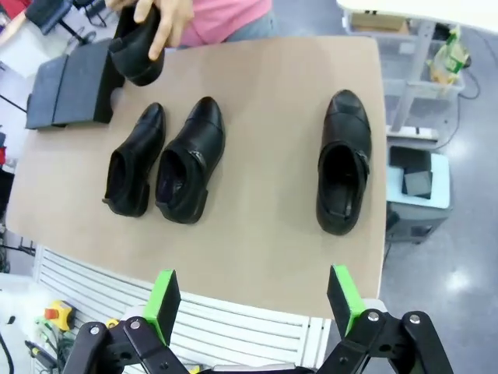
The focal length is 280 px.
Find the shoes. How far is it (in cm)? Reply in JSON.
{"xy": [191, 160], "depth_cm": 49.0}
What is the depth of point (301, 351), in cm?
54.7
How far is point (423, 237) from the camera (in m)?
1.13
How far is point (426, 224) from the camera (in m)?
0.93
